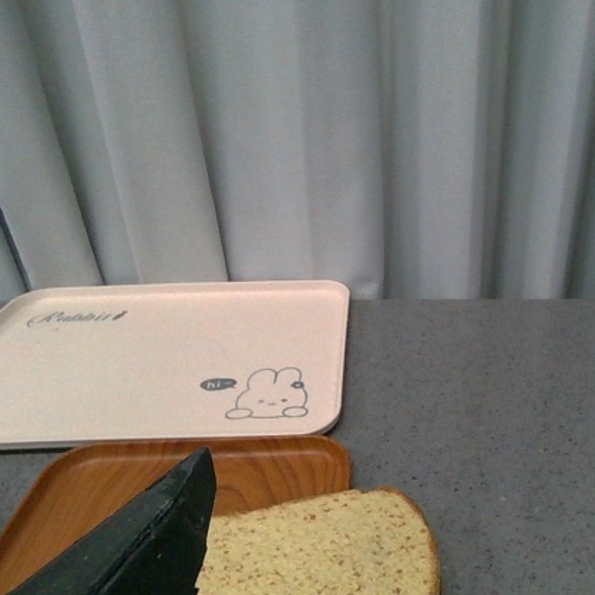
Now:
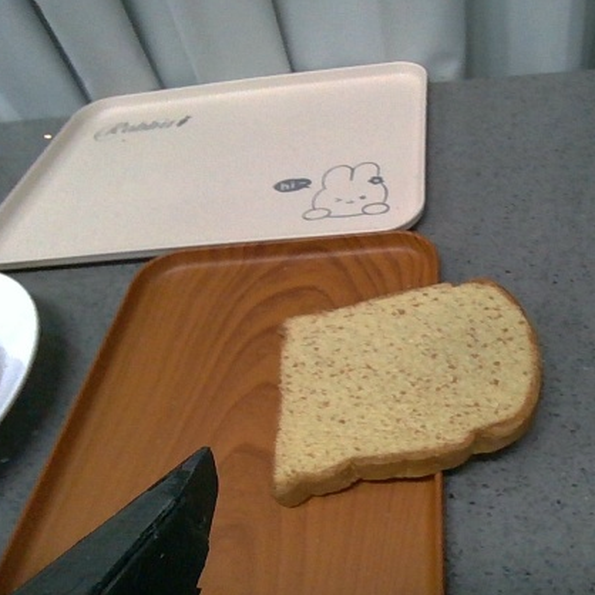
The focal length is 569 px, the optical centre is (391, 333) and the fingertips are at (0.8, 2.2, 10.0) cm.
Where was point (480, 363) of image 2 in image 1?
[384, 571]
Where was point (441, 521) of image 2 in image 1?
out of view
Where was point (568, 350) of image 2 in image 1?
[468, 557]
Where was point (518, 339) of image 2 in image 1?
[420, 547]
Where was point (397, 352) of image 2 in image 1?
[306, 558]
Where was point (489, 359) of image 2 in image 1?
[392, 566]
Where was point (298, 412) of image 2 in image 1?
out of view
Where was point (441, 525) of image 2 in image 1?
out of view
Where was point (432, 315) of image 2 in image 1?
[341, 521]
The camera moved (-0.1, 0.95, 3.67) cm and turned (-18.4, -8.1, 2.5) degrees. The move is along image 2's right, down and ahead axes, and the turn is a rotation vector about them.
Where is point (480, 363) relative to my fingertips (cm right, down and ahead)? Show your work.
In image 1: (384, 571)
Lens distortion: small, but the shift is too small to rely on once the turn is undone
Depth ≈ 28.3 cm
Right of the camera = (x - centre x) × depth / focal length = (480 - 391) × 28.3 / 569 = 4.4 cm
Down from the camera = (y - centre y) × depth / focal length = (363 - 333) × 28.3 / 569 = 1.5 cm
Offset = (right, down, depth) - fingertips = (4.4, 1.5, 28.3) - (0.8, 2.2, 10.0) = (3.6, -0.7, 18.3) cm
Is that point where the fingertips would close? no
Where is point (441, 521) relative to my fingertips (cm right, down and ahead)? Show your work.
In image 1: out of view, so can't triangulate
Depth ≈ 25.7 cm
Right of the camera = (x - centre x) × depth / focal length = (441 - 391) × 25.7 / 569 = 2.3 cm
Down from the camera = (y - centre y) × depth / focal length = (521 - 333) × 25.7 / 569 = 8.5 cm
Offset = (right, down, depth) - fingertips = (2.3, 8.5, 25.7) - (0.8, 2.2, 10.0) = (1.5, 6.3, 15.7) cm
Is that point where the fingertips would close? no
